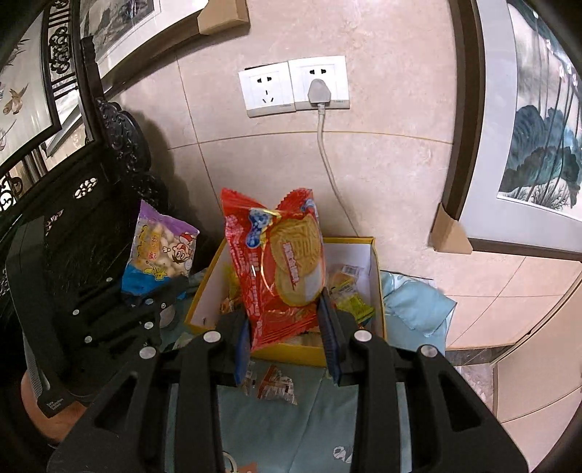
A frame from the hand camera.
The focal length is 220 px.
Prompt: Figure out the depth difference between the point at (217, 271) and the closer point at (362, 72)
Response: About 20 centimeters.

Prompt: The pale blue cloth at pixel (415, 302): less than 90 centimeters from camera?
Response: yes

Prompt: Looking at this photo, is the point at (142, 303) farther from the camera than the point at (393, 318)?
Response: no

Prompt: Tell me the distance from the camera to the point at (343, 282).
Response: I'd say 45 centimeters.

